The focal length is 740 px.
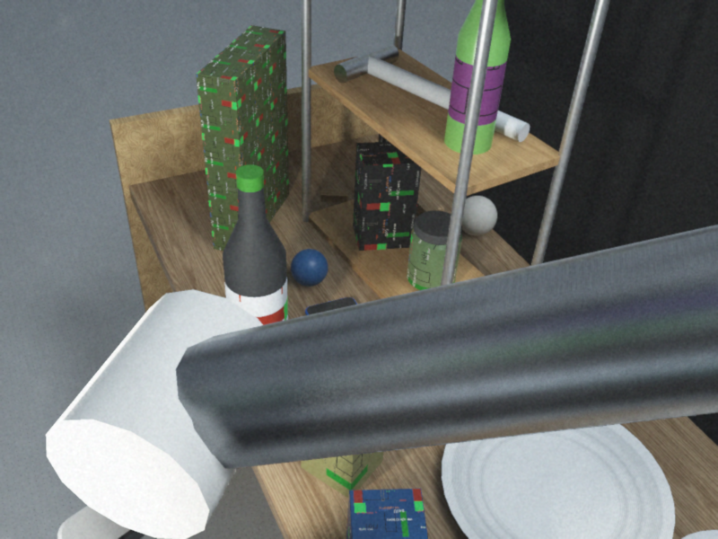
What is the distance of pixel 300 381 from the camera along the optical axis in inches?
13.80

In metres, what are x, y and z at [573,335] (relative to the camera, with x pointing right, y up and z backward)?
(0.085, -0.026, -0.292)

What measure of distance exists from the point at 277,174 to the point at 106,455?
0.89 metres

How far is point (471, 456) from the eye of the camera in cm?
88.5

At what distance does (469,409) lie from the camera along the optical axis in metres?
0.32

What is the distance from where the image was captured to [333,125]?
56.90 inches

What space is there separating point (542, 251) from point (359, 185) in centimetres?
29.9

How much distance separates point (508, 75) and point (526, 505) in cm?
91.7

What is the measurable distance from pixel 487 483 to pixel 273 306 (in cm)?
32.9

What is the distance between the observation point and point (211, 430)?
37.7cm

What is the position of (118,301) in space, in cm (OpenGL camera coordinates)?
(-79.3, -10.5, -244.6)

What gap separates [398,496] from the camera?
0.71 m

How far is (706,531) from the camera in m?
0.81

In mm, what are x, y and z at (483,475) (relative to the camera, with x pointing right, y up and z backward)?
(147, -243, -872)

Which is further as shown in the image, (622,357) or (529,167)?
(529,167)

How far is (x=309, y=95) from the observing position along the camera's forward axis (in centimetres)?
111.4

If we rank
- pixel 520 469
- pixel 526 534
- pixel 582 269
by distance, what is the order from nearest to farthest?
pixel 582 269
pixel 526 534
pixel 520 469

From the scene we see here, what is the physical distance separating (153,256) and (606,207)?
0.85 metres

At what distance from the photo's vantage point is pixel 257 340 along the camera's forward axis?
0.38 metres

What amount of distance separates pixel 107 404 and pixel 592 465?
0.68 meters

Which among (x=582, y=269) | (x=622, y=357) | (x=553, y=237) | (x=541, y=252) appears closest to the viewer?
(x=622, y=357)

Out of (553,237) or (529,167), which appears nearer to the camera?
(529,167)
